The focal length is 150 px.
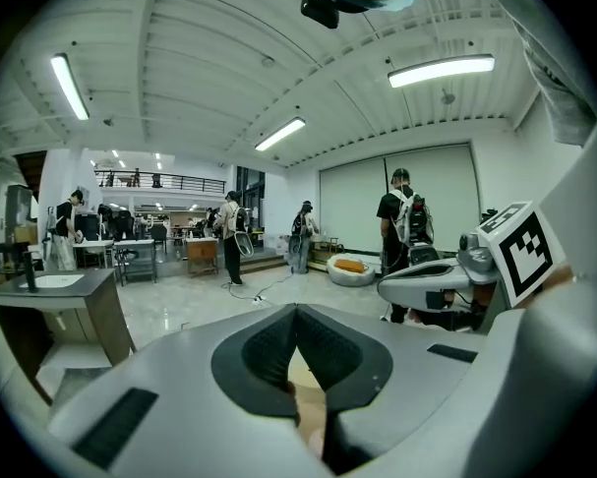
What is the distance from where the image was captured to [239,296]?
82.50 inches

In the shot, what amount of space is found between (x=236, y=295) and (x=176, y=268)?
182.0 centimetres

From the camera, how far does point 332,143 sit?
301.8 centimetres

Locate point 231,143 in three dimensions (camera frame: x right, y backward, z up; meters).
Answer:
(-1.533, -2.854, 2.212)

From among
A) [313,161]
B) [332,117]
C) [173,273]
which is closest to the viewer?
[332,117]

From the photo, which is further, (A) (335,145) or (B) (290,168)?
(B) (290,168)

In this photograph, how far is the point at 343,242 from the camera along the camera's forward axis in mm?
3683

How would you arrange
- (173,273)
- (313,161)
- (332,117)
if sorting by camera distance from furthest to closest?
(313,161)
(173,273)
(332,117)

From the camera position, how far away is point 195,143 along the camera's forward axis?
2.574 m

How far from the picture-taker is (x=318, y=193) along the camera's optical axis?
393.8cm

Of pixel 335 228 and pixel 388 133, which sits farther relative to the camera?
pixel 335 228

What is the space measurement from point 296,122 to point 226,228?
2.043 meters

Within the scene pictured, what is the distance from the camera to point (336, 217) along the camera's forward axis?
12.273 feet

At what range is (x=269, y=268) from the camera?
3678 millimetres

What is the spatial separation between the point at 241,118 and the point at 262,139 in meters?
0.746

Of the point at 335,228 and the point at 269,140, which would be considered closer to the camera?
the point at 269,140

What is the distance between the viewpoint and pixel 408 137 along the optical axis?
217.2cm

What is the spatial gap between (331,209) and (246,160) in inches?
104.82

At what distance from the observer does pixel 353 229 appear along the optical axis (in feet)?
11.409

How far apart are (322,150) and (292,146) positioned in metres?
0.787

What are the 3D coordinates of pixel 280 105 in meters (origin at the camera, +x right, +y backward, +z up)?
(-0.263, -1.830, 2.098)

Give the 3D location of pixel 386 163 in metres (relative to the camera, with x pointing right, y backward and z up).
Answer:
(1.940, -2.786, 1.641)

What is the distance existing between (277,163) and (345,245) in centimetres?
311.5
